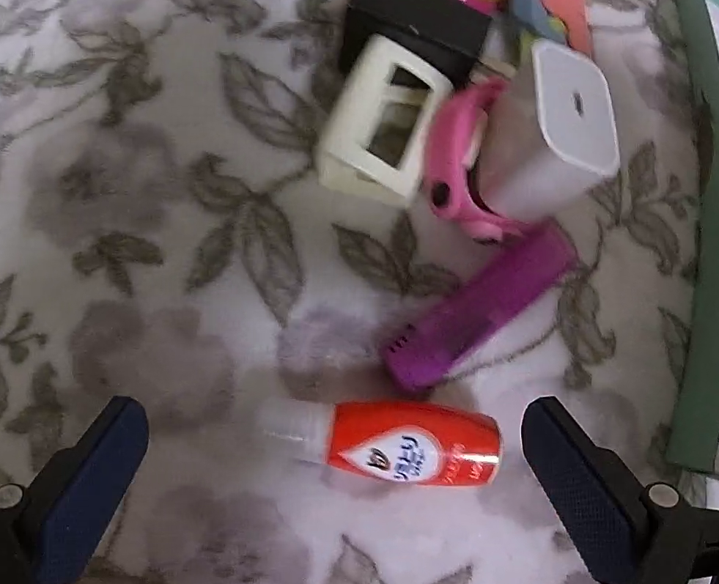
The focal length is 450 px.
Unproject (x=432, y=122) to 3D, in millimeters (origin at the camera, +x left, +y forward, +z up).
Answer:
(-25, 142, 56)

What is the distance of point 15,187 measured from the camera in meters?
0.150

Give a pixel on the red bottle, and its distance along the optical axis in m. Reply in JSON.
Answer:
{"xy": [413, 444], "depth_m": 0.124}

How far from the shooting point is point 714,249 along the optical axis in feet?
0.496

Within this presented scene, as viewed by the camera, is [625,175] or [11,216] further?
[625,175]

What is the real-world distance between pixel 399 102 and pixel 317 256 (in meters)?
0.060

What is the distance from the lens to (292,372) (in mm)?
146

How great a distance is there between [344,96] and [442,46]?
0.126 ft

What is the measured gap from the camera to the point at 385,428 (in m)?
0.126

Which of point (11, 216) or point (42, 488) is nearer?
point (42, 488)

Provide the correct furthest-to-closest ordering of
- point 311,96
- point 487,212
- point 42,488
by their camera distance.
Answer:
point 311,96, point 487,212, point 42,488

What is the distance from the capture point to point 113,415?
0.293ft

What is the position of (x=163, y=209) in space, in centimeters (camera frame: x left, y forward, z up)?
(7.2, 15.3, 3.0)

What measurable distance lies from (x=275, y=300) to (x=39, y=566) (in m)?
0.111

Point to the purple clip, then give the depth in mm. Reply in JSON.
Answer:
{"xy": [476, 313], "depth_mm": 144}

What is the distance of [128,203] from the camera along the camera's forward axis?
152 millimetres

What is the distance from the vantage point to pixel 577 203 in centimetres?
16.5

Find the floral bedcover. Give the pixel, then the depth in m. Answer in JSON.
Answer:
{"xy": [42, 208], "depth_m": 0.149}

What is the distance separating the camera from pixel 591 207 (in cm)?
16.5

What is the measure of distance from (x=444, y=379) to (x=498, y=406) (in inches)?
0.88
